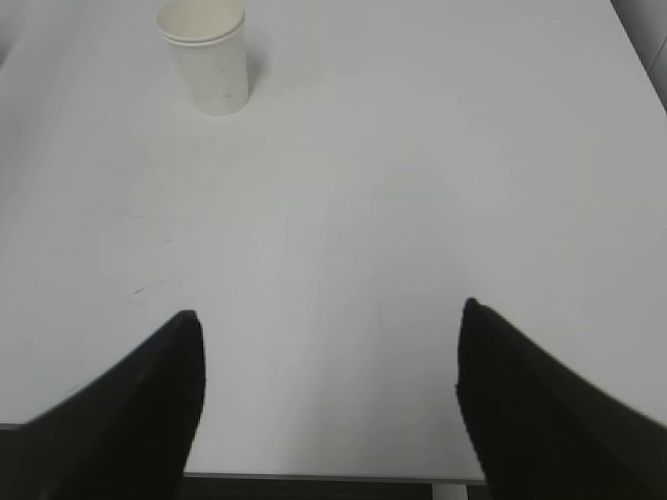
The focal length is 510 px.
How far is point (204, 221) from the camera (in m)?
0.41
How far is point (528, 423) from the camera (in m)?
0.09
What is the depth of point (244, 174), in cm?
43.6
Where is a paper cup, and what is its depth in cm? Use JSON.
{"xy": [223, 73], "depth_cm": 43.8}
